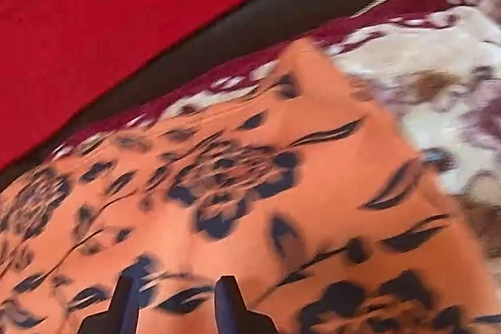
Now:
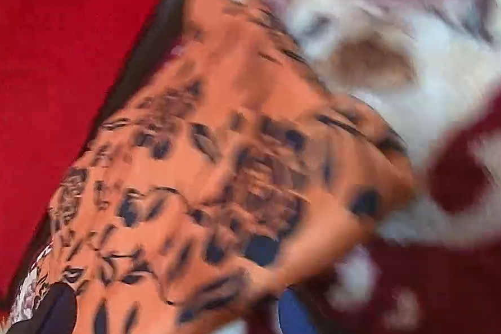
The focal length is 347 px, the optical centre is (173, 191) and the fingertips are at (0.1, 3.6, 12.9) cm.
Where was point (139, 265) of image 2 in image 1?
out of view
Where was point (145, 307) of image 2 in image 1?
out of view
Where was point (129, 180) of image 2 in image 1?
[147, 237]
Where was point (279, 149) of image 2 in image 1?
[425, 327]
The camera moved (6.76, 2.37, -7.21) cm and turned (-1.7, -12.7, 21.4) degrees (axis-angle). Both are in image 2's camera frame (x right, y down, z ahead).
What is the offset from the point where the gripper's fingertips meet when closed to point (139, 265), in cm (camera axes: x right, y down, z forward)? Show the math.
In image 1: out of view, so can't triangulate
Depth ≈ 18.8 cm
Right of the camera = (x - centre x) · depth / focal length = (139 - 173) · 18.8 / 347 = -1.8 cm
Down from the camera = (y - centre y) · depth / focal length = (265 - 191) · 18.8 / 347 = 4.0 cm
Offset = (right, down, depth) - fingertips = (-1.8, 4.0, 18.8) - (0.1, 3.6, 12.9) = (-1.9, 0.4, 5.9) cm
Between the fingers? no
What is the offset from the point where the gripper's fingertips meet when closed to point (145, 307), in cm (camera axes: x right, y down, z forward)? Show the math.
In image 1: out of view, so can't triangulate
Depth ≈ 16.5 cm
Right of the camera ≈ -1.4 cm
Down from the camera ≈ 5.8 cm
Offset = (right, down, depth) - fingertips = (-1.4, 5.8, 16.5) - (0.1, 3.6, 12.9) = (-1.5, 2.2, 3.6) cm
Between the fingers? no
